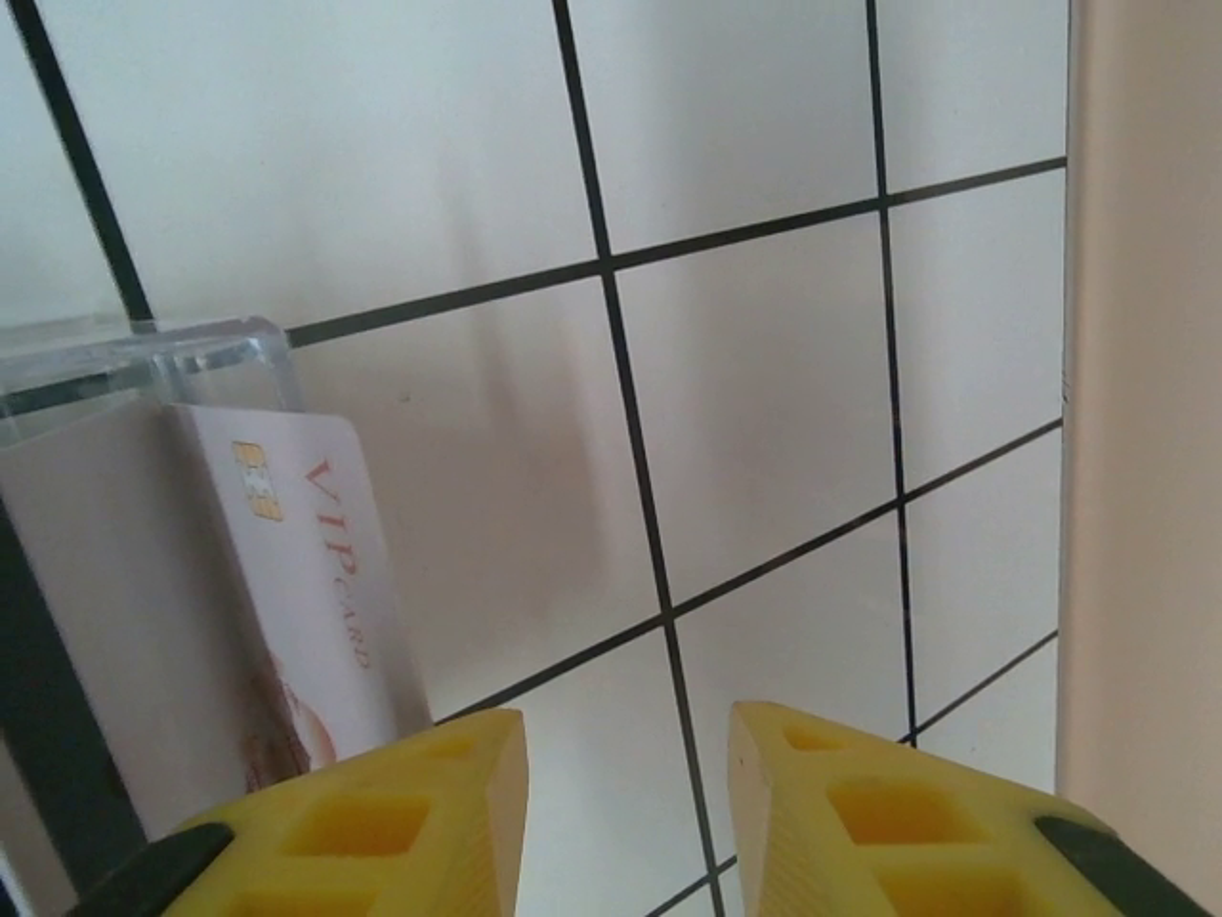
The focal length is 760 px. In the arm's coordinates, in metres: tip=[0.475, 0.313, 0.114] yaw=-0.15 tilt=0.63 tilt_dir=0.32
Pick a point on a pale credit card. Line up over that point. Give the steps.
Pale credit card: at (287, 593)
Where the gripper would land: (394, 554)
Gap right in the picture ≈ -0.032 m
Gap up in the picture ≈ 0.014 m (measured in the arm's xy plane; from this camera angle, the point appears below the landing spot)
Picture right, in the arm's axes = (cos(yaw), sin(yaw)) = (cos(-0.15), sin(-0.15)) = (0.989, -0.149)
Picture up, in the arm's axes = (-sin(yaw), cos(yaw)) = (0.149, 0.989)
Move = gap right × picture right + gap up × picture up = -0.032 × (0.989, -0.149) + 0.014 × (0.149, 0.989) = (-0.030, 0.019) m
Goal = tip + move = (0.475, 0.313) + (-0.030, 0.019) = (0.445, 0.332) m
Length of the move = √((-0.030)² + 0.019²) = 0.036 m
Lined up before the move (within 0.02 m)? 0.036 ≥ 0.02, so no
